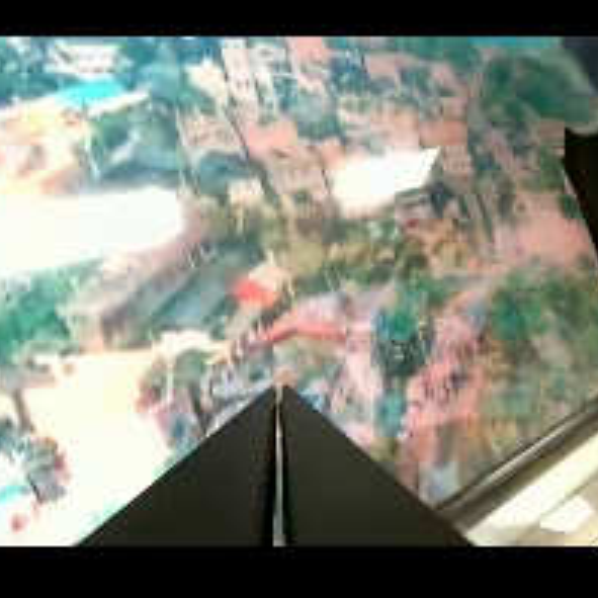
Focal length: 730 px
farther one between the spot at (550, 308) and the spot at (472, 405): The spot at (550, 308).
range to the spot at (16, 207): 50.6 cm.
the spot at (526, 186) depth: 89.4 cm.
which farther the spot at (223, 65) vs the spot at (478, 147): The spot at (478, 147).
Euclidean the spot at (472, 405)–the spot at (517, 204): 26.0 cm.
